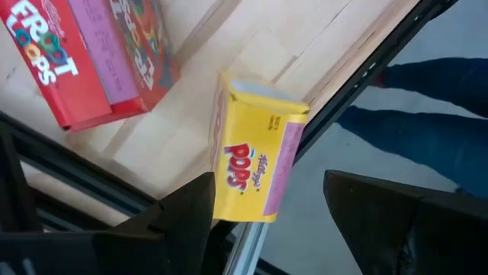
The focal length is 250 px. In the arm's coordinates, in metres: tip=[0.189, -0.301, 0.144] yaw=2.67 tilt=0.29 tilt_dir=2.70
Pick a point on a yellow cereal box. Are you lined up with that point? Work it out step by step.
Yellow cereal box: at (260, 118)
Spot straight below the gripper: (214, 112)
Error right in the image ≈ 0.002 m
Error up in the image ≈ 0.024 m (as if seen from straight overhead; perspective puts the point's pixel below the landing spot)
Image right, in the arm's axes = (cos(yaw), sin(yaw)) = (cos(2.67), sin(2.67)) = (-0.891, 0.454)
Image up, in the arm's axes = (-sin(yaw), cos(yaw)) = (-0.454, -0.891)
Move = error right × image right + error up × image up = 0.002 × (-0.891, 0.454) + 0.024 × (-0.454, -0.891) = (-0.013, -0.020) m
New position = tip + move = (0.189, -0.301) + (-0.013, -0.020) = (0.176, -0.321) m
Distance to move = √((-0.013)² + (-0.020)²) = 0.024 m
Lined up (within 0.02 m)? 0.024 ≥ 0.02, so no
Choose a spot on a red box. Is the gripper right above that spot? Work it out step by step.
Red box: at (105, 79)
Spot straight below the gripper: (214, 112)
Error right in the image ≈ -0.062 m
Error up in the image ≈ 0.045 m
Image right, in the arm's axes = (cos(yaw), sin(yaw)) = (cos(2.67), sin(2.67)) = (-0.891, 0.454)
Image up, in the arm's axes = (-sin(yaw), cos(yaw)) = (-0.454, -0.891)
Move = error right × image right + error up × image up = -0.062 × (-0.891, 0.454) + 0.045 × (-0.454, -0.891) = (0.035, -0.068) m
New position = tip + move = (0.189, -0.301) + (0.035, -0.068) = (0.224, -0.369) m
Distance to move = √(0.035² + (-0.068)²) = 0.076 m
Lined up (within 0.02 m)? 0.076 ≥ 0.02, so no
